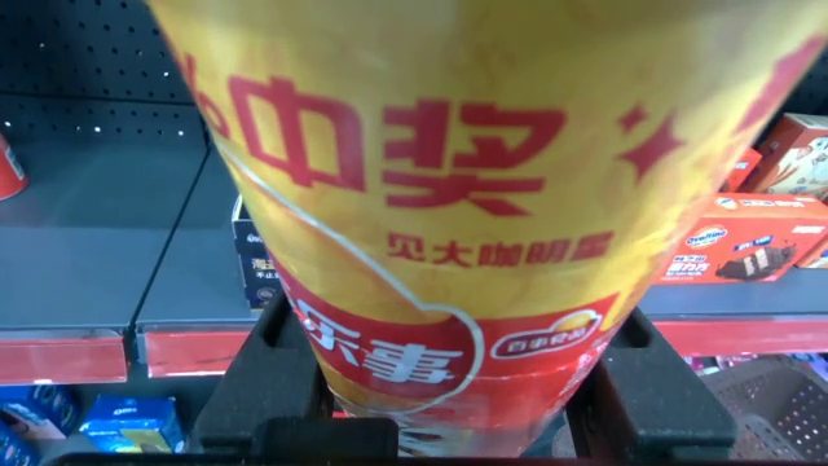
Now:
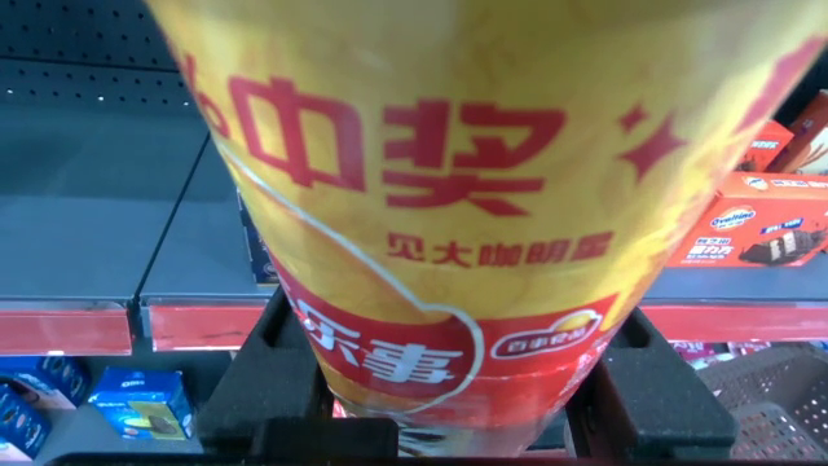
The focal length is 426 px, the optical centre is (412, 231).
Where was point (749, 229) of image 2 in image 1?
[723, 247]
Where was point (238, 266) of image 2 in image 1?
[232, 292]
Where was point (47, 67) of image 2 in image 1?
[46, 102]
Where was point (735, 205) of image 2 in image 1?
[708, 224]
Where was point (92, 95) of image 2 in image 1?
[89, 126]
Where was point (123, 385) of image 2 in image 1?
[115, 412]
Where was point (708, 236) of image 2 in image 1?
[684, 254]
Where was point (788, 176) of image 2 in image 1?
[757, 196]
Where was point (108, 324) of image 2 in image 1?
[102, 351]
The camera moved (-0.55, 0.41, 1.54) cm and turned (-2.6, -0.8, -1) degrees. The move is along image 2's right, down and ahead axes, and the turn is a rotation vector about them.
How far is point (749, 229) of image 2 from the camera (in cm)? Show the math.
Match in image 1: (723, 247)
Lens distortion: small
Without the rotation = (723, 247) rotated by (2.6, 0.8, 1) degrees = (732, 233)
Parallax in x = 732 - 749 = -17 px
Pixels from centre = 732 - 412 = 320 px
Depth = (focal length · move right - pixels from centre · move ahead) / parallax = (426 · (-0.55) - 320 · 1.54) / (-17) = (-234.3 - 492.8) / (-17) = -727.1 / (-17) = 42.8 cm
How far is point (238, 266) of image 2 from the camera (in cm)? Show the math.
Match in image 1: (232, 292)
Lens distortion: small
Without the rotation = (232, 292) rotated by (2.6, 0.8, 1) degrees = (239, 269)
Parallax in y = 269 - 266 = 3 px, too small to triangulate
Estimated depth ≈ 38.1 cm
